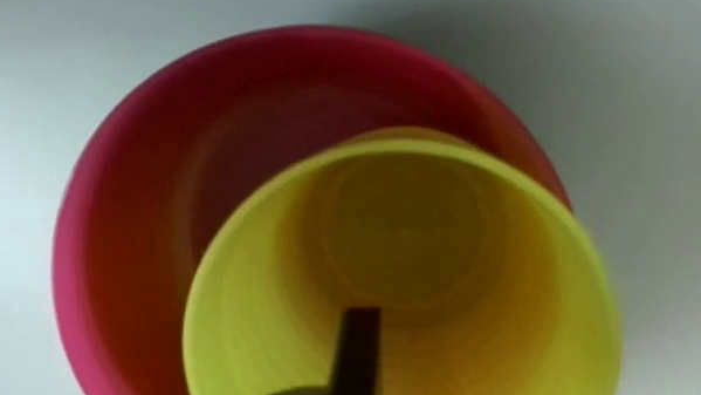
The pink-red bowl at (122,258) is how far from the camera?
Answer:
8.3 inches.
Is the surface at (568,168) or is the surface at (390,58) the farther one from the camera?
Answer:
The surface at (568,168).
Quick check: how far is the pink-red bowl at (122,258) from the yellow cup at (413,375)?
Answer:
3.1 inches.
